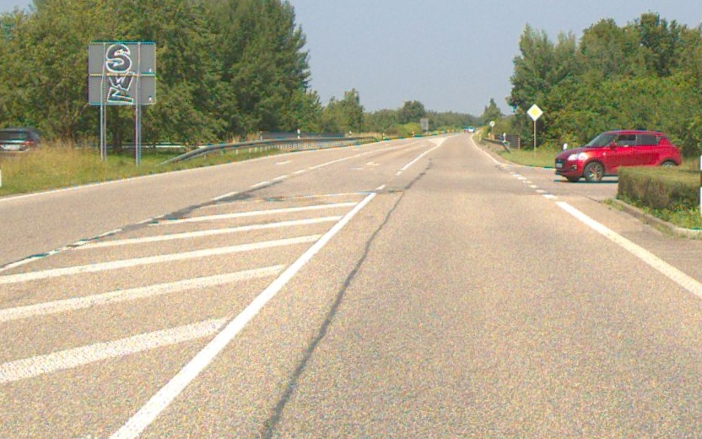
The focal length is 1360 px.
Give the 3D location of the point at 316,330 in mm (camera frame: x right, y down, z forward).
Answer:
(-252, 804, 10536)

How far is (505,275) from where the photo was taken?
1446 centimetres

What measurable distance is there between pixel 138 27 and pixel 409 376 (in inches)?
2469

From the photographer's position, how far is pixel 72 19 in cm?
6364

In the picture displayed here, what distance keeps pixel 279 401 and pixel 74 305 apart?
4.63 meters

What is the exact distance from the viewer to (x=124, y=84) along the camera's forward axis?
50.3 meters

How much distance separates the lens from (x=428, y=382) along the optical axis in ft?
27.6

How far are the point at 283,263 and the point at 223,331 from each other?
16.6 feet

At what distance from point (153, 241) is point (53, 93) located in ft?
151

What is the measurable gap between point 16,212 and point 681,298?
15.2 meters

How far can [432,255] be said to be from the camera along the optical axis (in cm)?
1673

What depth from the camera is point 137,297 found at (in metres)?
12.5

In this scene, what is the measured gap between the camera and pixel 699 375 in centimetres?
864

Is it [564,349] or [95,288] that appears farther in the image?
[95,288]

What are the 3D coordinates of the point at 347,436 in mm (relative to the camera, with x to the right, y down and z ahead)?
(-15, 1045, 7038)

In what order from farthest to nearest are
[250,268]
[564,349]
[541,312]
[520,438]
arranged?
[250,268]
[541,312]
[564,349]
[520,438]

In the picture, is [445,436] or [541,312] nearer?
[445,436]

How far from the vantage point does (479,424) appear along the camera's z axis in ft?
23.8

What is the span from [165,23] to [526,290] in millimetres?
60400

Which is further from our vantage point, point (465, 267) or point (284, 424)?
point (465, 267)

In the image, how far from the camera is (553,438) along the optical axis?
680cm

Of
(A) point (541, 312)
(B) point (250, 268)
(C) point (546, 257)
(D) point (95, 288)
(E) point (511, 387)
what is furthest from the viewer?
(C) point (546, 257)

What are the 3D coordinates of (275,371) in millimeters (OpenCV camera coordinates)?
(-468, 906, 8676)
